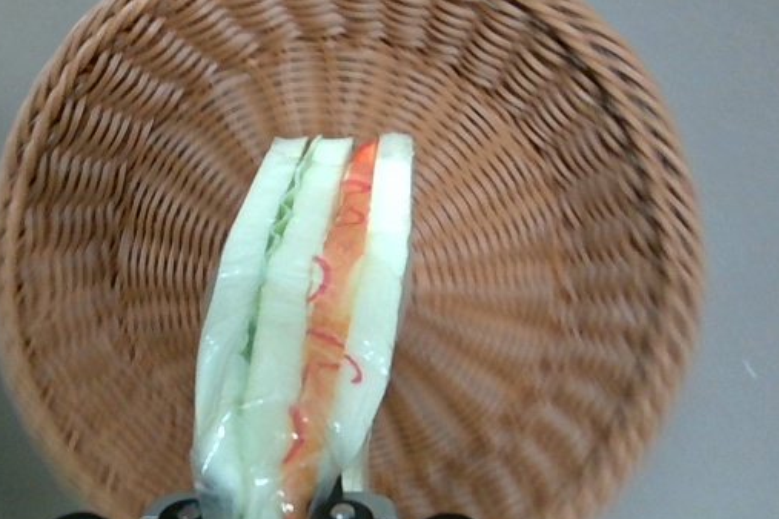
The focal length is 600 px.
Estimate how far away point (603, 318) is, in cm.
26.4
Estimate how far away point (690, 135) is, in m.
0.278
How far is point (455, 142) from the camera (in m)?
0.268
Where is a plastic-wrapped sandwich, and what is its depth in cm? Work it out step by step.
Location: (298, 335)
Edges: (201, 344), (388, 375)
Size in pixels = √((388 - 201)² + (375 - 344)²) = 190 px
Actual size ≈ 4.5 cm
Depth = focal length × actual size / size in pixels = 600 × 4.5 / 190 = 14.2 cm
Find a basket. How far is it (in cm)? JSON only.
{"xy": [329, 22], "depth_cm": 25.9}
